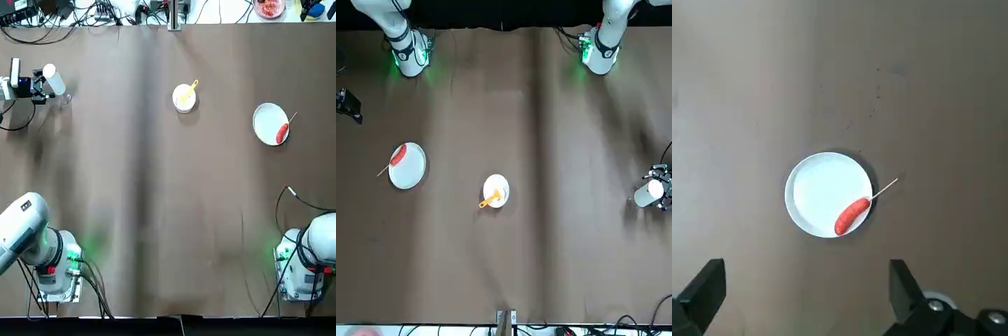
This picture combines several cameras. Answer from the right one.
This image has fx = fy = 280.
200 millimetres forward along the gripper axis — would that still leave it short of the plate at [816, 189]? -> yes
